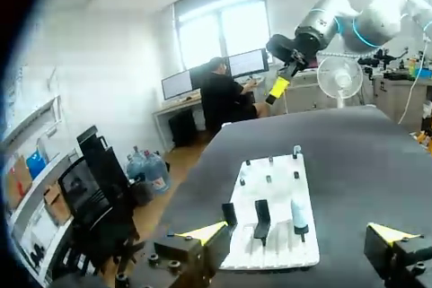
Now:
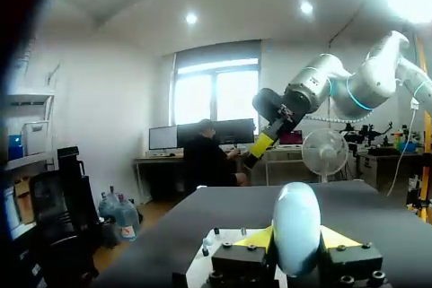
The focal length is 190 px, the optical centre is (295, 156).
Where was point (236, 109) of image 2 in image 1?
[247, 42]
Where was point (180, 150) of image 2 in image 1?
[196, 91]
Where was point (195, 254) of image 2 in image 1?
[234, 185]
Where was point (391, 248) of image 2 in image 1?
[393, 172]
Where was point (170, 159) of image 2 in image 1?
[187, 103]
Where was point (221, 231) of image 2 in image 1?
[252, 161]
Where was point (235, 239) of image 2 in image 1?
[265, 166]
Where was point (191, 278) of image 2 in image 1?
[235, 206]
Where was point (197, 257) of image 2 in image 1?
[236, 187]
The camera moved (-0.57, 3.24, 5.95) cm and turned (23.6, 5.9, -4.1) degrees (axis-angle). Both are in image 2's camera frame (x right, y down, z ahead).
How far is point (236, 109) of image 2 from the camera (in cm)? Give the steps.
Same point in image 1: (247, 42)
Lens distortion: too large to triangulate
Depth by eye ≈ 282.1 cm
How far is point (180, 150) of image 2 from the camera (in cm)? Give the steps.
Same point in image 1: (196, 91)
Lens distortion: too large to triangulate
Depth by eye ≈ 239.1 cm
